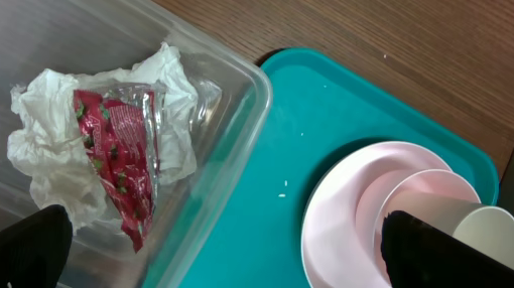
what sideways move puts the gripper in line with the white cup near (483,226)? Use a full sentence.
The sideways correction needed to align the end effector with the white cup is 20.3 cm right.
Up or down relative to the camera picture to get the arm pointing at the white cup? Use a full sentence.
To point straight at the white cup, the robot's hand shifts in its camera picture down.
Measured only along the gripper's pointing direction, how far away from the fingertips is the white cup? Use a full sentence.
The forward offset of the white cup from the gripper's fingertips along the tool axis is 11.9 cm.
